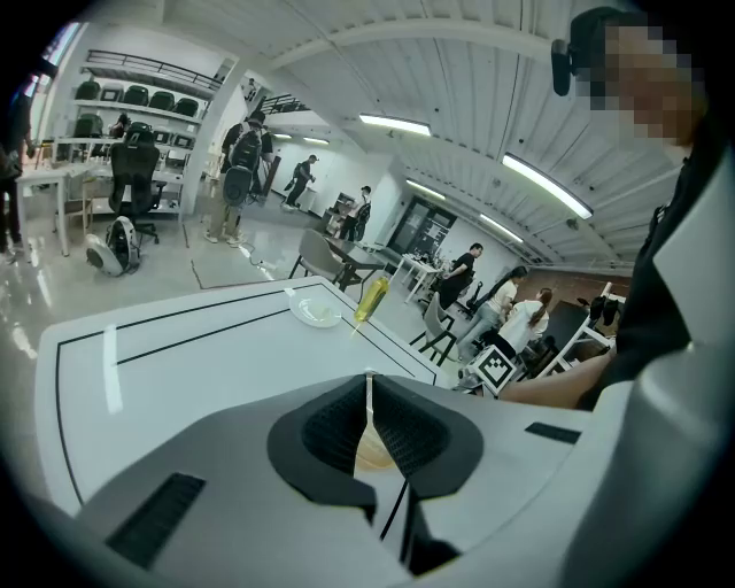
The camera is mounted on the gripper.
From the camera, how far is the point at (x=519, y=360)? 229.9 centimeters
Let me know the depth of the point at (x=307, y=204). 496.1 centimeters
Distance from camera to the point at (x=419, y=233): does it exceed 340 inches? no
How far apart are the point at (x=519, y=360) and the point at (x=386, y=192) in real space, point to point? 484.8 centimeters
